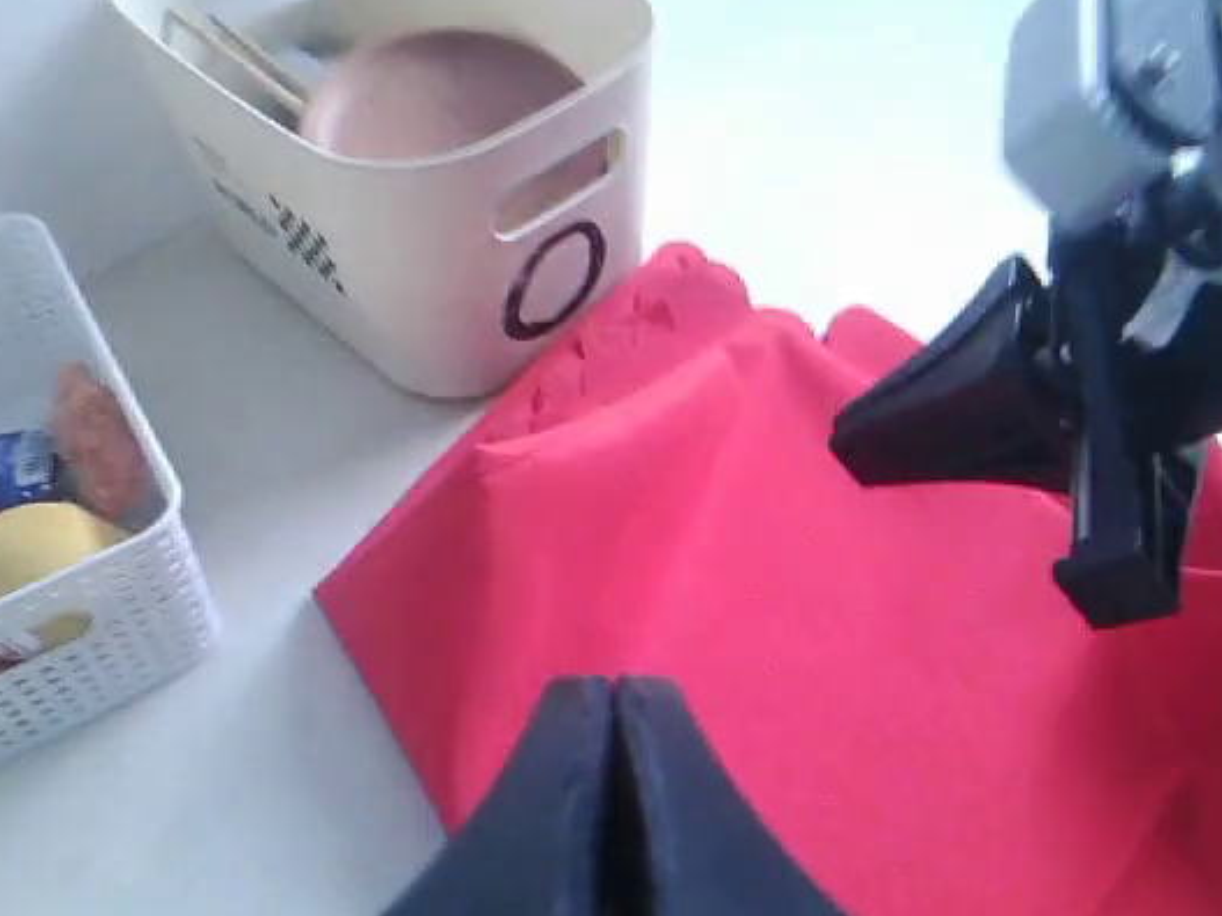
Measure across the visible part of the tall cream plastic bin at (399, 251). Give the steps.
True size: about 22.3 cm
Edge pixels: (205, 173), (643, 173)
Apparent size = 643 - 205 = 438 px
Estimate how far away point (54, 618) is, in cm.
40.5
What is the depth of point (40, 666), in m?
0.419
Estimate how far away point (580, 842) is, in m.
0.084
